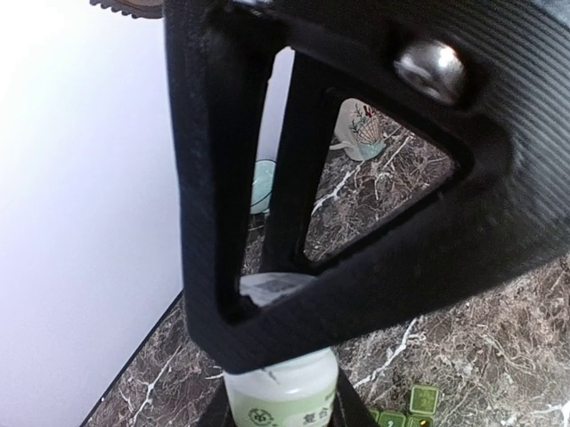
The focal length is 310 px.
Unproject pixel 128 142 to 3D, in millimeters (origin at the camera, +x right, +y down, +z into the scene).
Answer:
(-238, -115, 440)

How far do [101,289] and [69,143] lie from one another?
25.8 cm

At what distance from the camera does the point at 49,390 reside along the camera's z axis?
1.410 ft

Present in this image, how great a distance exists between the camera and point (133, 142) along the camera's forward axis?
44.5 centimetres

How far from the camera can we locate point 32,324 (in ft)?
1.292

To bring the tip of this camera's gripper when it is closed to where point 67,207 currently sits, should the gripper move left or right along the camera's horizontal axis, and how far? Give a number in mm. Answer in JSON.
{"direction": "left", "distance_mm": 332}

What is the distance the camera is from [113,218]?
0.458m

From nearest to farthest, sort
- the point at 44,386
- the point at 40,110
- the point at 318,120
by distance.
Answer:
the point at 318,120, the point at 40,110, the point at 44,386

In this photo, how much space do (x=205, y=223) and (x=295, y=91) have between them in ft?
0.147

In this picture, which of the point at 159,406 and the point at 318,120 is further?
the point at 159,406

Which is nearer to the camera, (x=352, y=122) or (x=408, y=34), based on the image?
(x=408, y=34)

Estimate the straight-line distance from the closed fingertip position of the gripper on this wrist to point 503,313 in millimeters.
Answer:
316

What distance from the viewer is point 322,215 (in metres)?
0.495

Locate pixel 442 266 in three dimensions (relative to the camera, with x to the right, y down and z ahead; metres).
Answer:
(0.017, 0.005, 0.027)

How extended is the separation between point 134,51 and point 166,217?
0.952 ft

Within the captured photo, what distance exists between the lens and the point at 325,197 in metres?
0.516

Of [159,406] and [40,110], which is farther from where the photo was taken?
[159,406]

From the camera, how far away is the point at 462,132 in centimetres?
2.9

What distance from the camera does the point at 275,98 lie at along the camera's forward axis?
1.945ft

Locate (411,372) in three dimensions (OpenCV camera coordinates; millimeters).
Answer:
(150, 177, 291)

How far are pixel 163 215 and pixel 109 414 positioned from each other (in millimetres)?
419

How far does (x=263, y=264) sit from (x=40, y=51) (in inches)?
18.58

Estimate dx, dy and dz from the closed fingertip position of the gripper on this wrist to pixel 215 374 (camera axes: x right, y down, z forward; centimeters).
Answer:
(-9.5, 18.6, 32.0)

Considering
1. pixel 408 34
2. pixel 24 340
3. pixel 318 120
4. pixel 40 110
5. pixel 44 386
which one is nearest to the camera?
pixel 408 34

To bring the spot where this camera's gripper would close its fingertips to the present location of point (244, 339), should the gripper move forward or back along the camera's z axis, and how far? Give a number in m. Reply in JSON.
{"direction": "back", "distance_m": 0.041}

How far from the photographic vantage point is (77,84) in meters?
0.358

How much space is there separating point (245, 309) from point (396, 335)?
33.2cm
